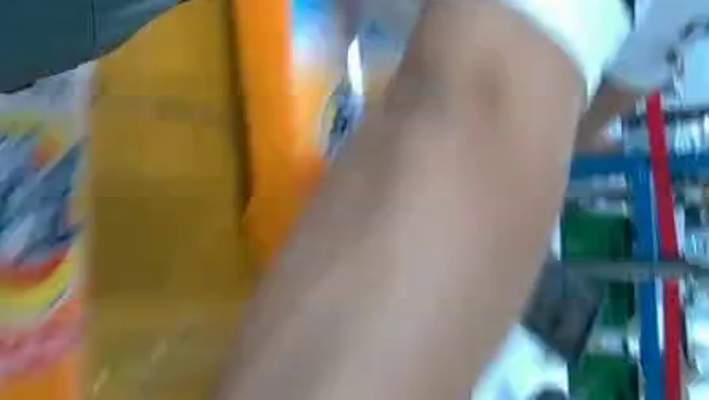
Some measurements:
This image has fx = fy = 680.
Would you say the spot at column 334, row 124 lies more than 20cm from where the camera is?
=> Yep.
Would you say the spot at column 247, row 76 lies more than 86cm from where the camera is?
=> Nope.
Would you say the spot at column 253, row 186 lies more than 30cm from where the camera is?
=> Yep.
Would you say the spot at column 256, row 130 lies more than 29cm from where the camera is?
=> Yep.
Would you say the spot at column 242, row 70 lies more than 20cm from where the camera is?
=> Yep.
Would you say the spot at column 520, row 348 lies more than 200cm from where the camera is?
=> Nope.
